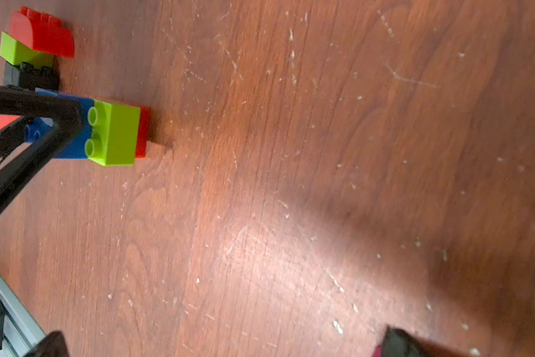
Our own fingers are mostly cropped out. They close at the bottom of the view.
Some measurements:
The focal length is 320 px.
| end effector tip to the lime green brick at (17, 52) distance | 27.2 centimeters |
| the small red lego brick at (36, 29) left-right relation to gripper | Left |
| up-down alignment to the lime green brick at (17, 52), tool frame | 5.0 centimeters up |
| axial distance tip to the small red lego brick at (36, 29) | 19.4 centimeters |
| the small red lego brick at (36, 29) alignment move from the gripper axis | 14.5 centimeters to the left and 6.7 centimeters up |
